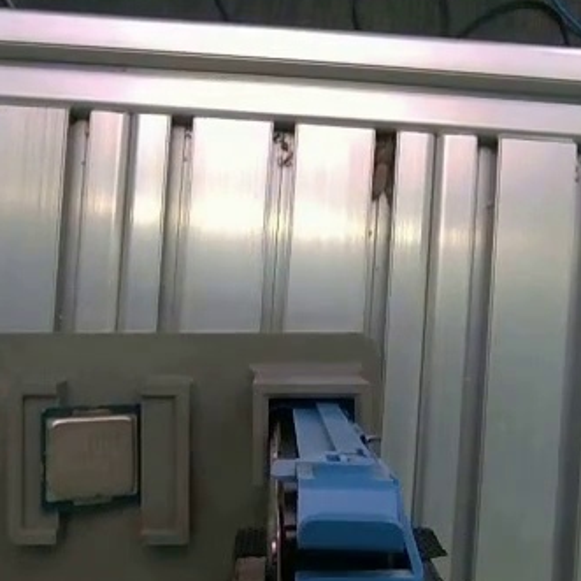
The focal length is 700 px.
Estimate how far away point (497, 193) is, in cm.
27.4
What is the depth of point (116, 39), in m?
0.271
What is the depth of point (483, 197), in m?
0.276
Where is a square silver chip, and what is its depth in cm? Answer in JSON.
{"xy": [90, 448], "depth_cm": 25.0}
